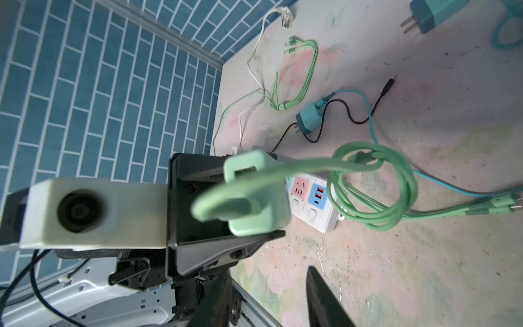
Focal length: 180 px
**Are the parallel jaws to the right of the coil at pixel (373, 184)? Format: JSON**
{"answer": false}

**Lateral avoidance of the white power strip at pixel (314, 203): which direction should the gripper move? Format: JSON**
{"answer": "left"}

